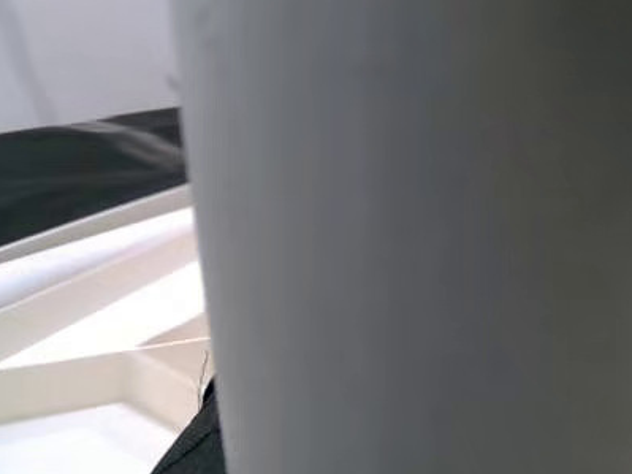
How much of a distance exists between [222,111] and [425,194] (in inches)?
0.71

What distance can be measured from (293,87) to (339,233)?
0.037ft

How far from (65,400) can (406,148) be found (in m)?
0.322

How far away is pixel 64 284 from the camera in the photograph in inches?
14.90

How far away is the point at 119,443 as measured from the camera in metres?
0.314

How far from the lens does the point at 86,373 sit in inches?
13.34

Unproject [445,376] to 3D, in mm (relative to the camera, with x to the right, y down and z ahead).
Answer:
(10, 11, 49)

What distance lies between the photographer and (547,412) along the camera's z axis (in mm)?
48

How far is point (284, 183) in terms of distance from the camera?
0.050 meters

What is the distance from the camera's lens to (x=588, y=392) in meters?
0.047

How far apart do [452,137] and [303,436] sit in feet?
0.097

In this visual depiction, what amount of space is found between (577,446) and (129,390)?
0.315 m

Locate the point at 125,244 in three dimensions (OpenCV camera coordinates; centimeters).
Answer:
(-12.8, 0.6, 44.2)

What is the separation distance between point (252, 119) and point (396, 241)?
1.5cm

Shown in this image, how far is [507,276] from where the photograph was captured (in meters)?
0.045

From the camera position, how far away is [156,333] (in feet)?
1.298

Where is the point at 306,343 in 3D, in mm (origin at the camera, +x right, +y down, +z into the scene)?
(-1, 9, 53)

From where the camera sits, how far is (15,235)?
48.7 cm
